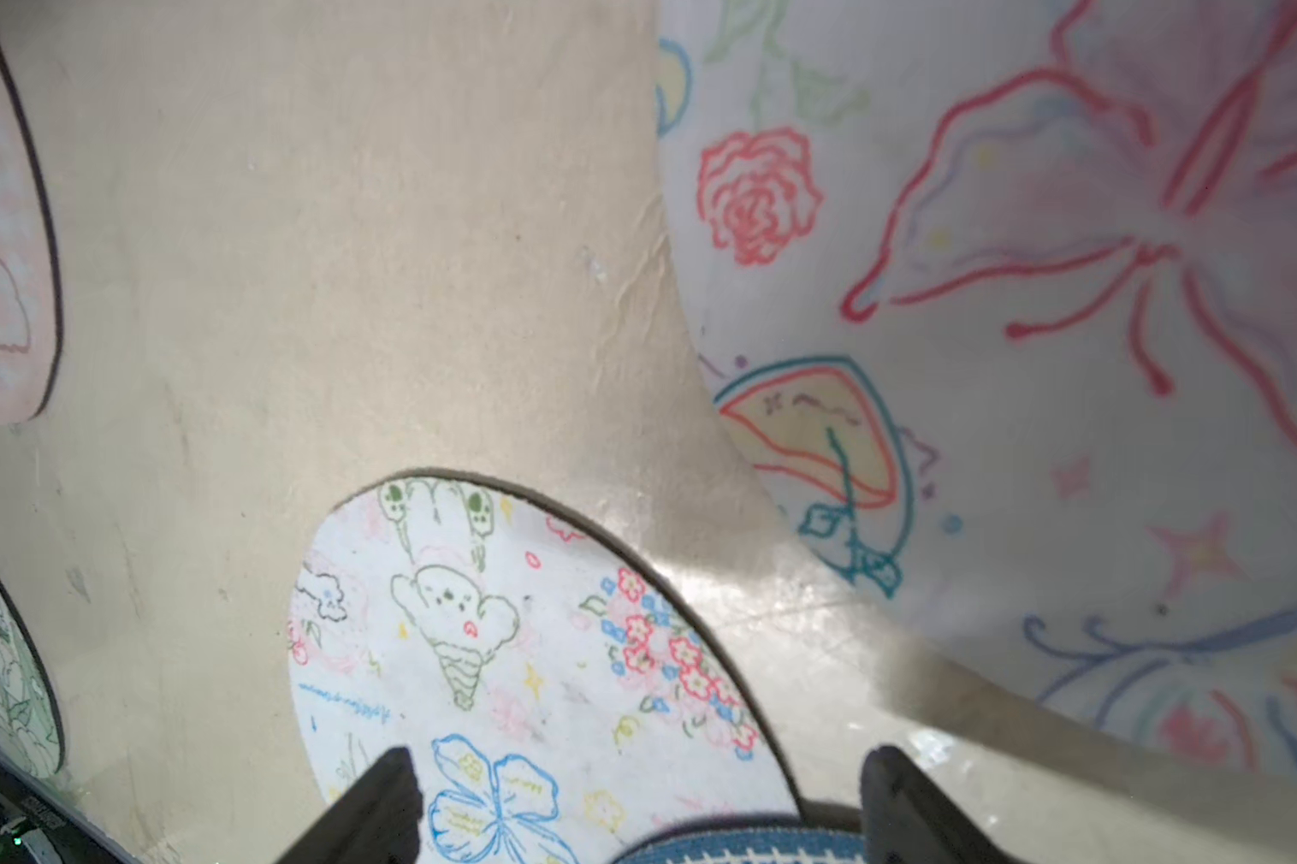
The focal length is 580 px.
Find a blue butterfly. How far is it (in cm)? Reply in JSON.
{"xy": [488, 816], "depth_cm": 16.9}
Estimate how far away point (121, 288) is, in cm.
17.9
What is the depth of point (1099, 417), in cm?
8.1
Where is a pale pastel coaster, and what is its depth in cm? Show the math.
Pixel: (482, 645)
Opposite edges: (359, 496), (609, 861)
Size in the image = sqrt((609 - 359)^2 + (861 - 496)^2) = 442 px
Actual size ≈ 11.3 cm
Distance from the camera = focal length * actual size / size in the image = 580 * 11.3 / 442 = 14.8 cm
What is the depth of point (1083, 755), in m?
0.095
